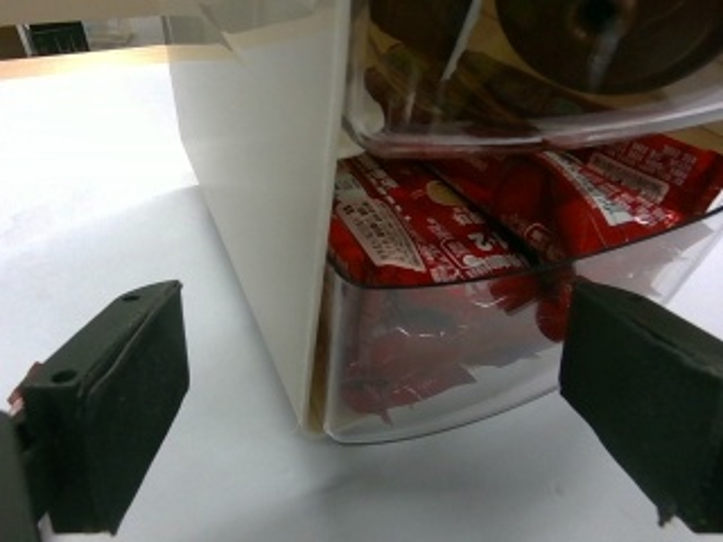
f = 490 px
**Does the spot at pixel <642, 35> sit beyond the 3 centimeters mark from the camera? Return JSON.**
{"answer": true}

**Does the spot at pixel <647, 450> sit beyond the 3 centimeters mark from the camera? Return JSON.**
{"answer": true}

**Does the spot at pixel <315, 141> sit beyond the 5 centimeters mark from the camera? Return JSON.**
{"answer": true}

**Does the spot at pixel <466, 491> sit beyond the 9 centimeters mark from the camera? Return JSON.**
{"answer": true}

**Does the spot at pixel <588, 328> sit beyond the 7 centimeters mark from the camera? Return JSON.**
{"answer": true}

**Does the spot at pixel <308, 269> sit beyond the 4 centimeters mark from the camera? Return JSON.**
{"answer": true}

